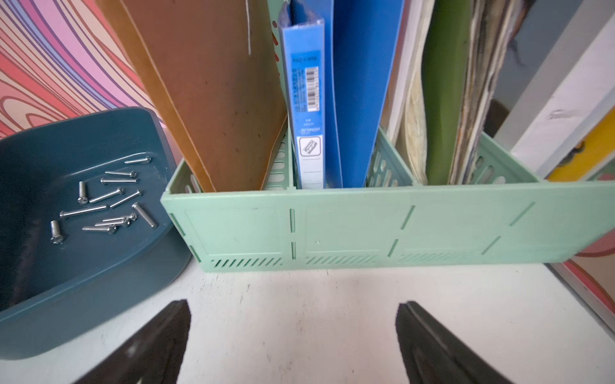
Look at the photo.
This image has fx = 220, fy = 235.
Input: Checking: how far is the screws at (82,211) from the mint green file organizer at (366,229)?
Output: approx. 30.4 centimeters
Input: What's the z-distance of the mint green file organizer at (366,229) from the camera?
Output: approx. 16.5 centimeters
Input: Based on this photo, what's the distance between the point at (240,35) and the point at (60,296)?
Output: approx. 20.9 centimeters
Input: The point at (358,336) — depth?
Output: approx. 16.1 centimeters
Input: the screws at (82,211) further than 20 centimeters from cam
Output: yes
